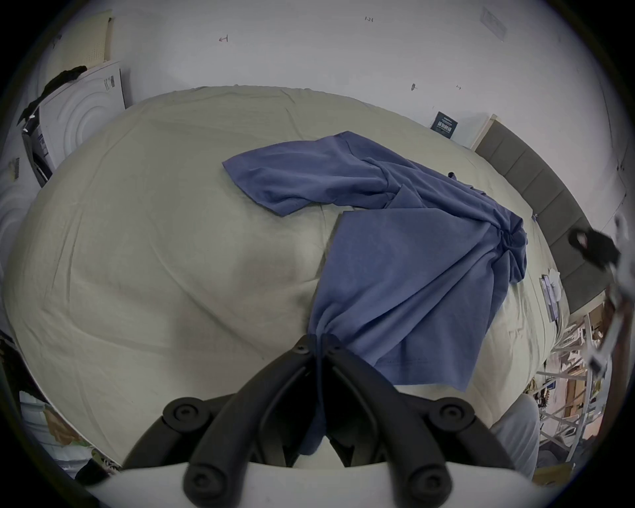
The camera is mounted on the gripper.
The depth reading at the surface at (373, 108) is 24 inches.
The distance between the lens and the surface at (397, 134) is 17 inches.
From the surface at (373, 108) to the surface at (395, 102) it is 12 inches.
